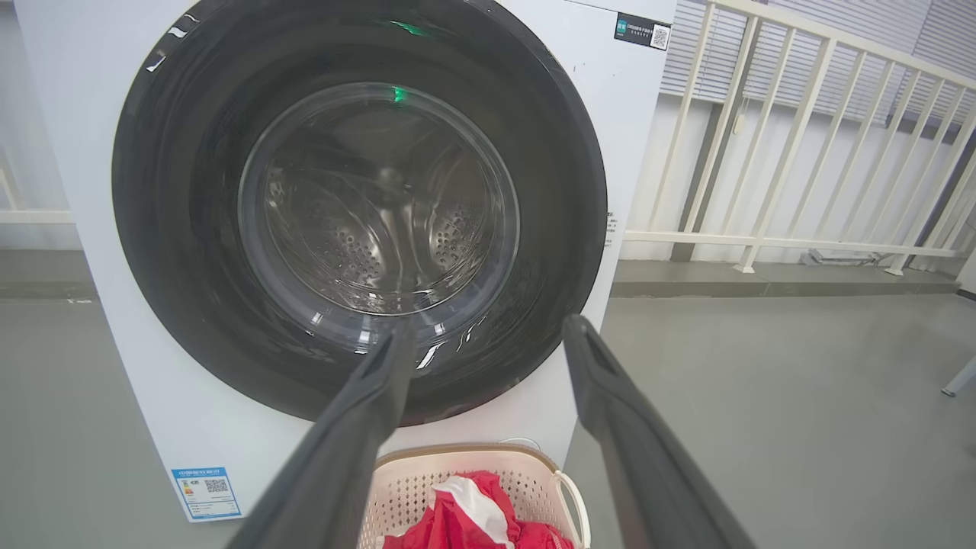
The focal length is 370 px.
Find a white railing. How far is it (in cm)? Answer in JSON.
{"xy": [858, 208], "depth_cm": 157.9}
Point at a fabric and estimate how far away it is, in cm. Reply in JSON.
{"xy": [469, 521], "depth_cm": 43.5}
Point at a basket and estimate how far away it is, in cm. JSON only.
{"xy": [418, 467], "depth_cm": 54.1}
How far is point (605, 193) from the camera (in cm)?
39.9
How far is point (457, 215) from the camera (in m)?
0.455
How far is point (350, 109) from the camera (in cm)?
37.1
